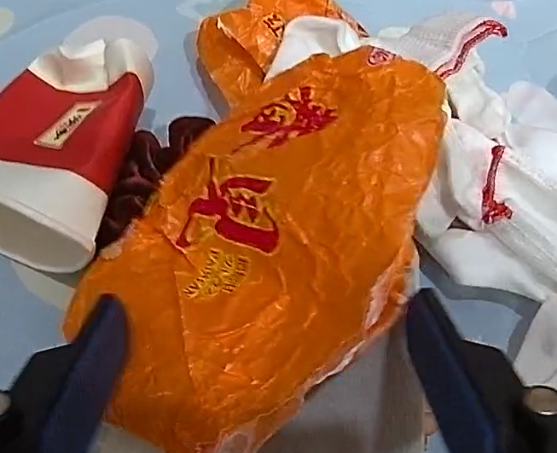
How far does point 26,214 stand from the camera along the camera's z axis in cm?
15.1

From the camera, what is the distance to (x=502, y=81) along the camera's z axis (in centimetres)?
26.1

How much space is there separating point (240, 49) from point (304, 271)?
0.408ft

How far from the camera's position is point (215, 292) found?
0.12 m

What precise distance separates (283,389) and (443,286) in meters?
0.11

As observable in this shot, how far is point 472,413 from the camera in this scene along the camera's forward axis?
0.08 metres

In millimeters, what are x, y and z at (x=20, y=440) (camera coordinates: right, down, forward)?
(-39, 34, 70)

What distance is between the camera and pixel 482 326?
0.19 meters

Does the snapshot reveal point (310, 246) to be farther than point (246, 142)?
No

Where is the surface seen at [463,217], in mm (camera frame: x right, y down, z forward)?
(66, -2, 179)

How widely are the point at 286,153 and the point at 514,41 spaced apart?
0.22 m

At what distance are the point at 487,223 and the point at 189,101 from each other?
138 millimetres

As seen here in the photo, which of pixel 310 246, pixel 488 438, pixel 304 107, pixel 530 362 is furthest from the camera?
pixel 530 362

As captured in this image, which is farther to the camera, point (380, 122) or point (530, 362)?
point (530, 362)

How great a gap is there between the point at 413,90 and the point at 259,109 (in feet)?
0.15

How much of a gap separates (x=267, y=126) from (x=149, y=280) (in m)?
0.05

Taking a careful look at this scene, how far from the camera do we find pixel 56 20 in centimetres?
24.4

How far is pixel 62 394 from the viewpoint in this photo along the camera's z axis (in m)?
0.08

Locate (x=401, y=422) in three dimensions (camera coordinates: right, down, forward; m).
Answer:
(0.031, 0.050, 0.124)

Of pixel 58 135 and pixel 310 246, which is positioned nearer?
pixel 310 246

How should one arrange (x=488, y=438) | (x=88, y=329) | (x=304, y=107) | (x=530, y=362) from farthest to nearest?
1. (x=530, y=362)
2. (x=304, y=107)
3. (x=88, y=329)
4. (x=488, y=438)

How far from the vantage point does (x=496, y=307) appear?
19.7cm

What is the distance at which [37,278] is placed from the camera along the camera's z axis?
7.19 inches
